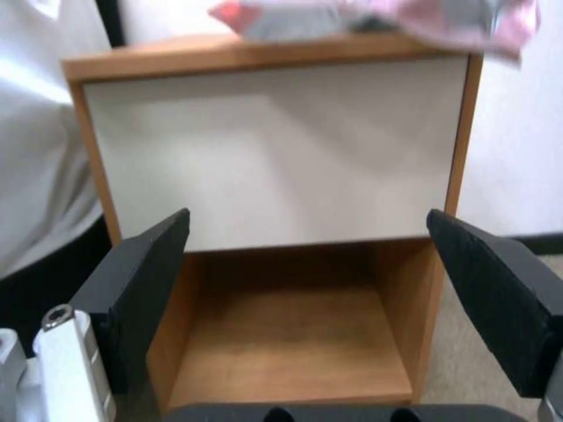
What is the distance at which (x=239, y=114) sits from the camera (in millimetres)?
268

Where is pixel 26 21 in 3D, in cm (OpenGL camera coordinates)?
(-27.8, 15.3, -30.7)

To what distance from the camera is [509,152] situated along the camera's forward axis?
24.69 inches

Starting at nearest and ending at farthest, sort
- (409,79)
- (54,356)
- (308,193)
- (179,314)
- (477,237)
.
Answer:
(54,356) → (477,237) → (409,79) → (308,193) → (179,314)

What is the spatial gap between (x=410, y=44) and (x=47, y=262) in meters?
0.39

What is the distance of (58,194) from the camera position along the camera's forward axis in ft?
1.05

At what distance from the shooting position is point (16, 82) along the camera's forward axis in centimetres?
27.9

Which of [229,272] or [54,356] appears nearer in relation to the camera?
[54,356]

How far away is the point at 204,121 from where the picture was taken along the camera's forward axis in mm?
271

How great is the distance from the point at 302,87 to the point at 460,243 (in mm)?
187

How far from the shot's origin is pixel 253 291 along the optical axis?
0.60 meters

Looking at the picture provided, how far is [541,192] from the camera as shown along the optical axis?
2.166 feet

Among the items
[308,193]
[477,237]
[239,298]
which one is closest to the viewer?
[477,237]

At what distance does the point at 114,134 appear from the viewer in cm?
27.7

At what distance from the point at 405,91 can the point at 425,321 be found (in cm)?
22.8

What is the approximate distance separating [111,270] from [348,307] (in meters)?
0.51

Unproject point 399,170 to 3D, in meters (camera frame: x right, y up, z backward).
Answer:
(0.118, 0.030, -0.289)

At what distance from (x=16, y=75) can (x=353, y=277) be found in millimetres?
565

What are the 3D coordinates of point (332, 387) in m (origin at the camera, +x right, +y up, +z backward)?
(0.076, -0.204, -0.436)

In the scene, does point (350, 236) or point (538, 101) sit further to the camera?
point (538, 101)

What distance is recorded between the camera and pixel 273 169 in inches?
11.33

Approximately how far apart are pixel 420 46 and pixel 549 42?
20.90 inches

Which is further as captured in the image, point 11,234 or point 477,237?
point 11,234
